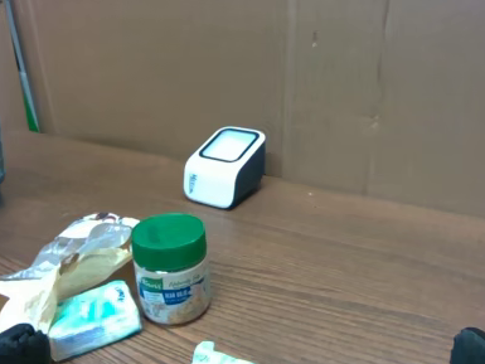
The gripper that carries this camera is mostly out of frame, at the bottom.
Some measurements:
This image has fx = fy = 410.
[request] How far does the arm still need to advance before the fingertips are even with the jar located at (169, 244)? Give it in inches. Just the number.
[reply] 8.8
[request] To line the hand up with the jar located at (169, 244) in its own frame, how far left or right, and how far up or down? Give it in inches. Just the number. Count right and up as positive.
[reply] (-3.0, -4.2)
